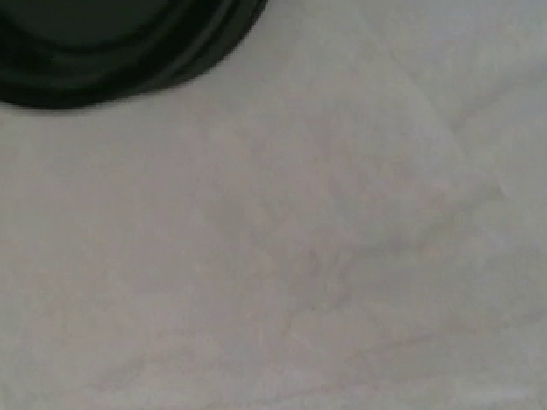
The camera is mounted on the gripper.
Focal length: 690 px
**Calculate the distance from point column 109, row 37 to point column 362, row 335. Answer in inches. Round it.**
5in.

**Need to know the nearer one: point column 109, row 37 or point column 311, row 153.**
Point column 109, row 37.

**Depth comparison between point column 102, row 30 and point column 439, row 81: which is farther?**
Point column 439, row 81.

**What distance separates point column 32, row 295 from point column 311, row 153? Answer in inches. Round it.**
4in.

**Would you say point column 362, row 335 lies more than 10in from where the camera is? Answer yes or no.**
No.

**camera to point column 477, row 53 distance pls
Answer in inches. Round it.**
8in.

